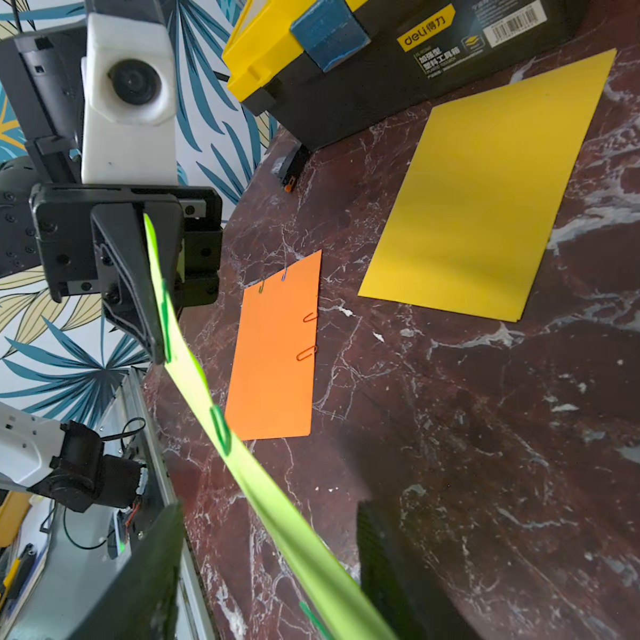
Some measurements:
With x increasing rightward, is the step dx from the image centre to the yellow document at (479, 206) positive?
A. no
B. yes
B

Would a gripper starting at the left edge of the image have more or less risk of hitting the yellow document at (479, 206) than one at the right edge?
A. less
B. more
A

